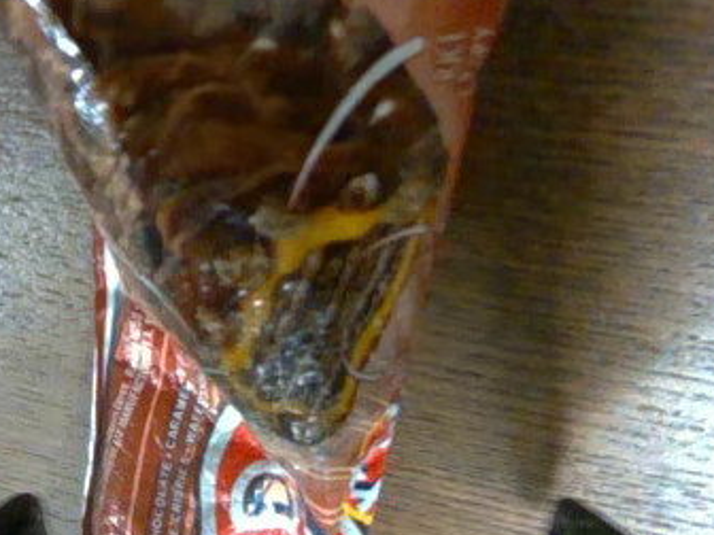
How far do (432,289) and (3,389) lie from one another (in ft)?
0.280

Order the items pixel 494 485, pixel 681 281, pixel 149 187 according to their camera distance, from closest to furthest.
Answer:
pixel 149 187
pixel 681 281
pixel 494 485

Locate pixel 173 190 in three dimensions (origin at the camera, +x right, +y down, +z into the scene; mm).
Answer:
(-16, -7, 60)

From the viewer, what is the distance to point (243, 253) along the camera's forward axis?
0.063 meters

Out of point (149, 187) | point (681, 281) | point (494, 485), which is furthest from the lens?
point (494, 485)

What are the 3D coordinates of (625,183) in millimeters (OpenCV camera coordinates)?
(30, -9, 81)

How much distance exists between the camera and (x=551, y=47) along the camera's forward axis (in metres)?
0.076

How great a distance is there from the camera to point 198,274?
6.3cm

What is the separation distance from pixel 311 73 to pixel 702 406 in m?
0.067

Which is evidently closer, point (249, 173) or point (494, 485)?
point (249, 173)

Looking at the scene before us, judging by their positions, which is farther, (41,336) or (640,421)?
(41,336)

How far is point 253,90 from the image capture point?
0.198 feet

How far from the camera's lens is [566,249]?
86mm

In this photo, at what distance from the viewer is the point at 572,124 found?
0.079 metres

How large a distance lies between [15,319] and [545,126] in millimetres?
91

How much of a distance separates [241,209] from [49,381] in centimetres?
7.8

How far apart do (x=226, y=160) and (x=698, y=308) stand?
0.060 m

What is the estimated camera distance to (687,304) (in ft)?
0.283

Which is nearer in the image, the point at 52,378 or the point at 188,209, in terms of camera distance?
the point at 188,209

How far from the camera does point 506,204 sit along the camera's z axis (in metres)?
0.085

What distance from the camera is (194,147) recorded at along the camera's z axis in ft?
0.197

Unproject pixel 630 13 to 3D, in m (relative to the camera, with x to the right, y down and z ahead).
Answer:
(0.028, -0.026, 0.073)

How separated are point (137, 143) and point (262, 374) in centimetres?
2.6
